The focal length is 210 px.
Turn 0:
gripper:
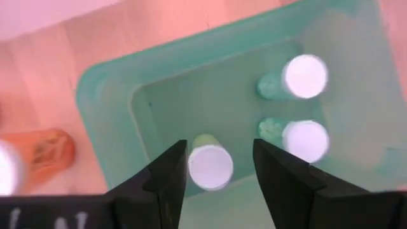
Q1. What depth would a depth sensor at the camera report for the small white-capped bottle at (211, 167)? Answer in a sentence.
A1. It's 10.4 cm away.

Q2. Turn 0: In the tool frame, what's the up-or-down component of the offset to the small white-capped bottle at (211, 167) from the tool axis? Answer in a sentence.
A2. Offset is 0.6 cm down.

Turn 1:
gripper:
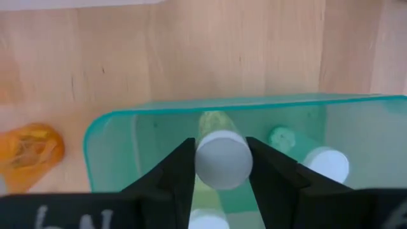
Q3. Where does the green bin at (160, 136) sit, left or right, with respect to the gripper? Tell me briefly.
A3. My answer: left.

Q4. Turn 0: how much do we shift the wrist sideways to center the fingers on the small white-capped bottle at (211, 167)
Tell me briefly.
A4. For the small white-capped bottle at (211, 167): 0.6 cm left.

